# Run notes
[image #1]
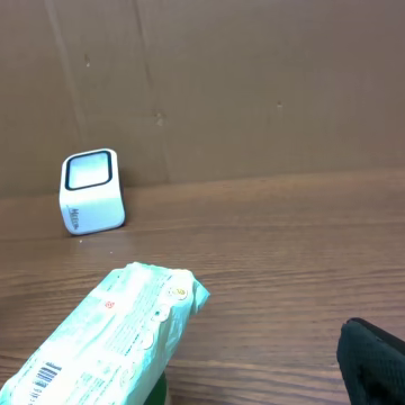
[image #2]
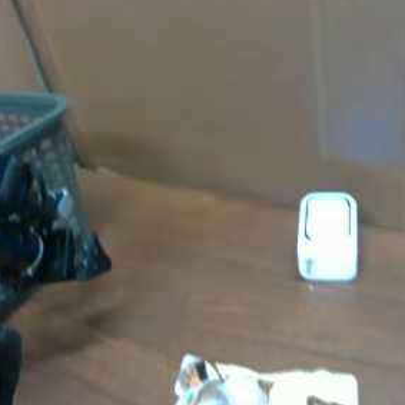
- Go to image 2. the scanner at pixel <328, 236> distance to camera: 722 millimeters
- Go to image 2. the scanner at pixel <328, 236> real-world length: 144 millimeters
